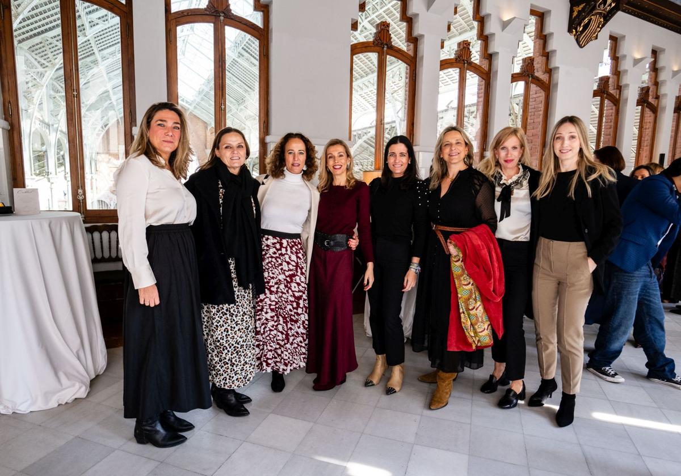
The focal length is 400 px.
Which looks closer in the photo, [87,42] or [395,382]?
[395,382]

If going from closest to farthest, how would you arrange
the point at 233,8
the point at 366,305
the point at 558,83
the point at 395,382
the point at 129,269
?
the point at 129,269 → the point at 395,382 → the point at 366,305 → the point at 233,8 → the point at 558,83

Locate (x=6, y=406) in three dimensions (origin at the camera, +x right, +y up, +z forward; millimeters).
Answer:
(-1949, -985, 2338)

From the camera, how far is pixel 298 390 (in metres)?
2.70

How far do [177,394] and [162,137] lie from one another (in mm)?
1313

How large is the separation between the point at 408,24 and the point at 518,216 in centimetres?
436

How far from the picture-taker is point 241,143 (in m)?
2.33

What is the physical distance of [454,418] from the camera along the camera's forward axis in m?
2.39

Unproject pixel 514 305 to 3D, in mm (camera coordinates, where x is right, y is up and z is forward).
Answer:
(1053, -407, 2426)

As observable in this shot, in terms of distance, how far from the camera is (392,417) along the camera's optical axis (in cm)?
238

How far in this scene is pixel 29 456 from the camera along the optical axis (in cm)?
198

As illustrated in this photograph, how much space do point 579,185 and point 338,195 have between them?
1375mm

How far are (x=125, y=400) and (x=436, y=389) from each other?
72.0 inches

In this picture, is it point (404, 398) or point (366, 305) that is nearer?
point (404, 398)

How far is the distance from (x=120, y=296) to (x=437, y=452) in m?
3.24

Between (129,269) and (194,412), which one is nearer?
(129,269)

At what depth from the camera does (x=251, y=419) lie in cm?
234

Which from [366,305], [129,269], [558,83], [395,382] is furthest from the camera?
[558,83]

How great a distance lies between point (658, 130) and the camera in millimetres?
8805

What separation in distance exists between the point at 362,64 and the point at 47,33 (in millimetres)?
3554

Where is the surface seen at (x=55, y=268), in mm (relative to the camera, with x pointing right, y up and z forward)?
(-1763, -188, 2482)

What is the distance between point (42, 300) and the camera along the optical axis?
2.41m

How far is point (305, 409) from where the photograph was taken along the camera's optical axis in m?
2.46
